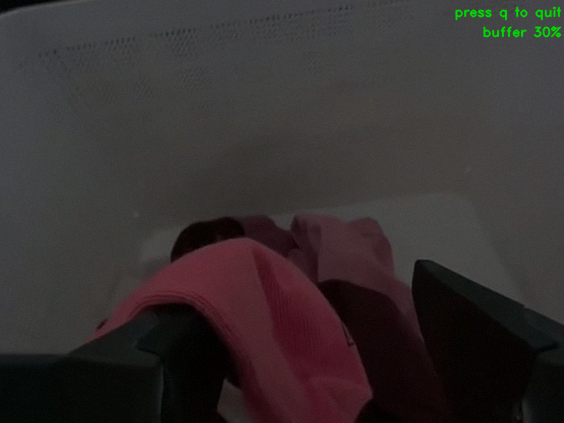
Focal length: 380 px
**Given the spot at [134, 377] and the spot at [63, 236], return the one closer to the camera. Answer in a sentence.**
I'd say the spot at [134, 377].

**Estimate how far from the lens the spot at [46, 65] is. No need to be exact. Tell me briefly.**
About 24 centimeters.

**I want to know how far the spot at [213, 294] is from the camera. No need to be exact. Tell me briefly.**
Roughly 8 centimeters from the viewpoint.

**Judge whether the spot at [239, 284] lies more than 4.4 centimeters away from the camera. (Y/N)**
Y

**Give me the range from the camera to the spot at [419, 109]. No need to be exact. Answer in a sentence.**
It's 26 centimeters away.

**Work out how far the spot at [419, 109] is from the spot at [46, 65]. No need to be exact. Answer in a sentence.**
The distance is about 24 centimeters.

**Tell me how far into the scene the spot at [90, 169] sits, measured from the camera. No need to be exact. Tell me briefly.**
Close to 28 centimeters.

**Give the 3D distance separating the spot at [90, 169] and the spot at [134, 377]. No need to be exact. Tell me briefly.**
About 27 centimeters apart.

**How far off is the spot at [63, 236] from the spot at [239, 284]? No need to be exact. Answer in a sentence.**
It comes to 23 centimeters.

